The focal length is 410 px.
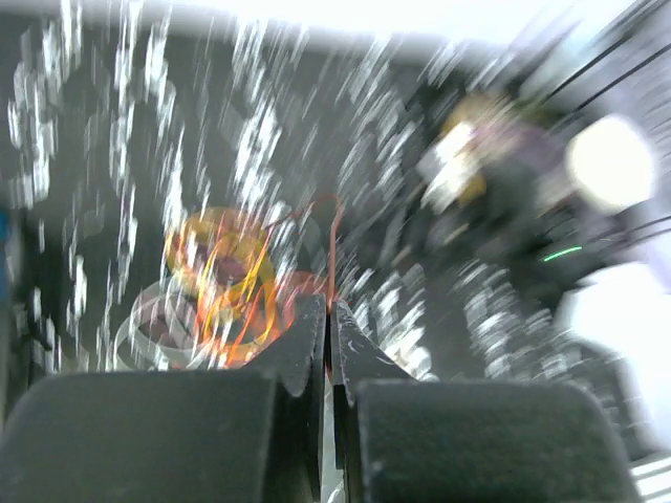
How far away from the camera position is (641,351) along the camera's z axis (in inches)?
12.57

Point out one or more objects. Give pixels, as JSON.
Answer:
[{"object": "blurred cables", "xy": [220, 283]}, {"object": "thin red strand", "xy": [332, 258]}]

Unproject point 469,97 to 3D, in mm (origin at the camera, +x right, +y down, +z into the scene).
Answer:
(239, -285, 735)

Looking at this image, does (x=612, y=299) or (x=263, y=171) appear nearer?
(x=612, y=299)

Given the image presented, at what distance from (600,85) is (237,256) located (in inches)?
29.29

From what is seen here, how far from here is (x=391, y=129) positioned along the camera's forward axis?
0.690 metres

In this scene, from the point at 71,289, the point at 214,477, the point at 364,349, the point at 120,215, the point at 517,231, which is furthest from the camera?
the point at 120,215

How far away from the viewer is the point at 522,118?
74.2 centimetres

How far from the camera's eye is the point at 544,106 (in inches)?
30.54

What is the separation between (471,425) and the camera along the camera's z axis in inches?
1.29

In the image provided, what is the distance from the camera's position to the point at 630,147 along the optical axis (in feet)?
2.375

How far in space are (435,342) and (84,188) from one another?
0.522 metres

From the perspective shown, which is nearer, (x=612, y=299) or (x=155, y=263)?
(x=612, y=299)

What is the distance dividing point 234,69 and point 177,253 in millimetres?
306

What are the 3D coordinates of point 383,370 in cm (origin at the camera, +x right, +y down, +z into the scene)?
(1.0, 2.4, 8.6)

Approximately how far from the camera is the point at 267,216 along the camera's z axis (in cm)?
57.9

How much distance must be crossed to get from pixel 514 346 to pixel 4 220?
71.7 centimetres

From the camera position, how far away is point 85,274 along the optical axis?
48.7 cm
